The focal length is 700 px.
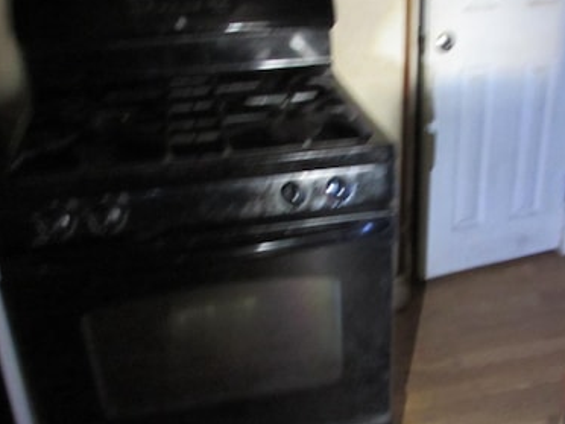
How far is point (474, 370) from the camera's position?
1.98m

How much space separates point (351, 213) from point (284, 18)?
665 mm

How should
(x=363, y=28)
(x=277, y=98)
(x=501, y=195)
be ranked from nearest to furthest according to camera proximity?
(x=277, y=98)
(x=363, y=28)
(x=501, y=195)

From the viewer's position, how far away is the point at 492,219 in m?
2.37

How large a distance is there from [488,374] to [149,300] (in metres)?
1.08

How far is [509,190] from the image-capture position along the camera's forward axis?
233 centimetres

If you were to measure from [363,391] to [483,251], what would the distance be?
1089mm

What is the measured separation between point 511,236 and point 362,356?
118 centimetres

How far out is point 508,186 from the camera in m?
2.32

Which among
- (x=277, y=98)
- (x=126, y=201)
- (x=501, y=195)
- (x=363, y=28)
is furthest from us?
(x=501, y=195)

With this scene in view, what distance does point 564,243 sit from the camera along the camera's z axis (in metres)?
2.48

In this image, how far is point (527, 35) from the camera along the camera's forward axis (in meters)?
2.11

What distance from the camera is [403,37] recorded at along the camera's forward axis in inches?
77.0

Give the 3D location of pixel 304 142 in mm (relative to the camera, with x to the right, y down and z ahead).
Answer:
(42, -131, 1318)

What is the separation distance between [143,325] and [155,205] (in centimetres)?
25

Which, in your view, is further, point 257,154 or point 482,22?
point 482,22

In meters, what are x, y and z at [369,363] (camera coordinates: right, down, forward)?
(0.18, 0.32, 1.47)

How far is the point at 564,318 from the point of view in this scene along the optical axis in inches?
85.2

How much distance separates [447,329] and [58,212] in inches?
52.8

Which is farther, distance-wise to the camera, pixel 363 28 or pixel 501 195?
pixel 501 195

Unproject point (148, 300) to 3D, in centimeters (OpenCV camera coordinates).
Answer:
(-25, 16, 133)

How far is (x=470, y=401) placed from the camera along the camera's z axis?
6.09 feet

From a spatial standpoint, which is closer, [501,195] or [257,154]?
[257,154]
